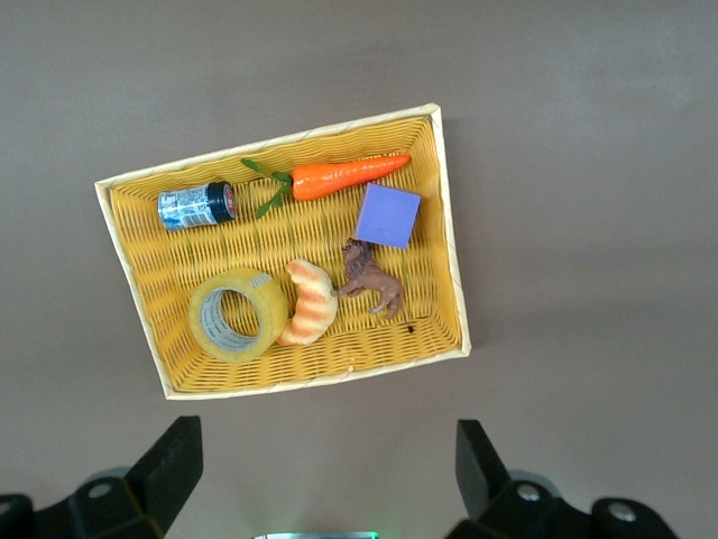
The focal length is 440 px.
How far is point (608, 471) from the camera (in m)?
0.61
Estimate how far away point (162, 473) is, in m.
0.12
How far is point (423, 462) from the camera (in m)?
0.62
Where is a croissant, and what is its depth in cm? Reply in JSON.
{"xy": [311, 301], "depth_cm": 53.9}
